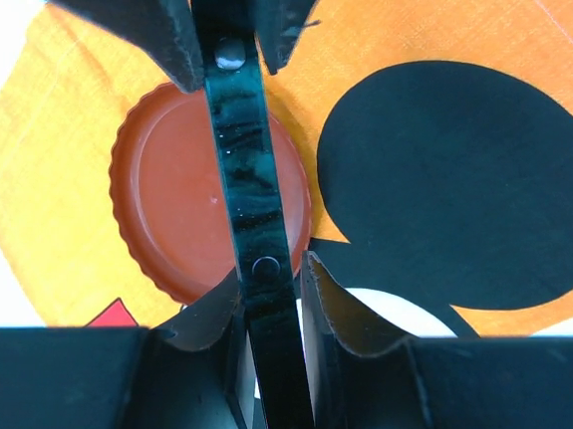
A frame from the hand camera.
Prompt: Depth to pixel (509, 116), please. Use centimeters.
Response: 20.4 centimeters.

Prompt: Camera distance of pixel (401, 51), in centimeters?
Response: Close to 21.9 centimeters.

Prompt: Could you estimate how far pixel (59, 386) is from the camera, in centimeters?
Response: I'd estimate 3.1 centimeters.

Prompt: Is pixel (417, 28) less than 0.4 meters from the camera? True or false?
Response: True.

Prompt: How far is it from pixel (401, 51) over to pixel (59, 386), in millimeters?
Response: Somewhere around 231 millimeters.

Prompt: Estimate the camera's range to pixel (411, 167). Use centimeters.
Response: That's 23.1 centimeters.

